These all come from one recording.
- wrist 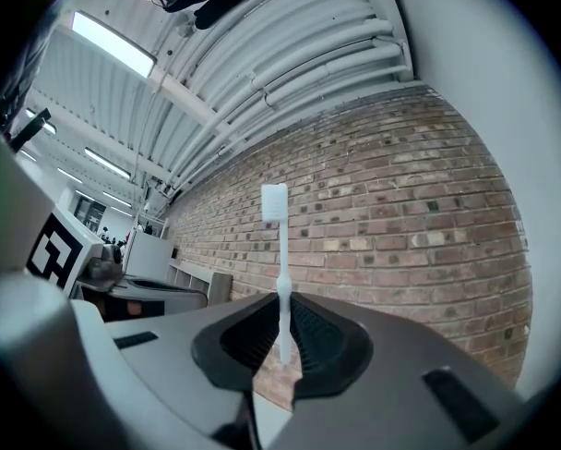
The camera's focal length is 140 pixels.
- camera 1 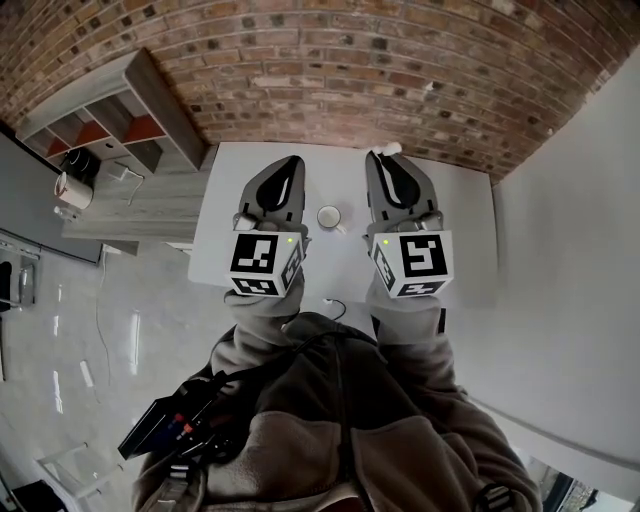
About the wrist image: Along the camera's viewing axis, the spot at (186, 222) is 164 centimetres out.
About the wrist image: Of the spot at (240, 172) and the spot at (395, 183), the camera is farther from the spot at (240, 172).
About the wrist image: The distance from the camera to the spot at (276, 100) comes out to 81 centimetres.
